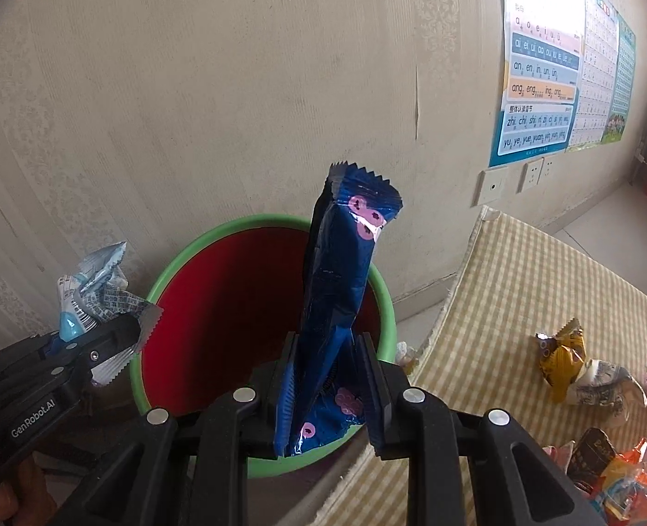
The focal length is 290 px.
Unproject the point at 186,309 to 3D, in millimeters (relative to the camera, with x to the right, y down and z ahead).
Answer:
(-160, 54, 301)

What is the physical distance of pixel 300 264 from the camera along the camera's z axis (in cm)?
32.2

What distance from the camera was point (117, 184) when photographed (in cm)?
26.5

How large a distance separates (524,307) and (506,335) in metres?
0.040

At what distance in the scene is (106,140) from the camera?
226 millimetres

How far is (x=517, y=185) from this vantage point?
22.16 inches

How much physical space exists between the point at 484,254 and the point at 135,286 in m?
0.472

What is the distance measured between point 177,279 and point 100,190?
0.156m

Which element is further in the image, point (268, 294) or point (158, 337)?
point (268, 294)

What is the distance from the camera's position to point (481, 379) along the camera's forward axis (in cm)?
18.4

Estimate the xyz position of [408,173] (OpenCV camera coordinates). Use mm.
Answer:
(135, -143, 426)

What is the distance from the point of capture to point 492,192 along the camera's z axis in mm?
538

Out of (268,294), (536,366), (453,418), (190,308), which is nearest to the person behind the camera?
(453,418)

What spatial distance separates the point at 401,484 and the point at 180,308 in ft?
0.921

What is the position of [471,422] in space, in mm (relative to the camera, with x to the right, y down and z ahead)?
(42, 45, 64)

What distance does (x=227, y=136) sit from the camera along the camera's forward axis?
0.955 ft

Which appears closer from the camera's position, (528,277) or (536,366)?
(536,366)

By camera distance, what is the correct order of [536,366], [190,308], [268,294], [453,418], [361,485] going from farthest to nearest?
1. [268,294]
2. [190,308]
3. [536,366]
4. [361,485]
5. [453,418]

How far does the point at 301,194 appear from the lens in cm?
38.4

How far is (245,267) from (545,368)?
0.327 metres

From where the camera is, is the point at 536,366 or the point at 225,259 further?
the point at 225,259

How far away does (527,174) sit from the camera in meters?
0.547

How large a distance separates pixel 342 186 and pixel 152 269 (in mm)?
373
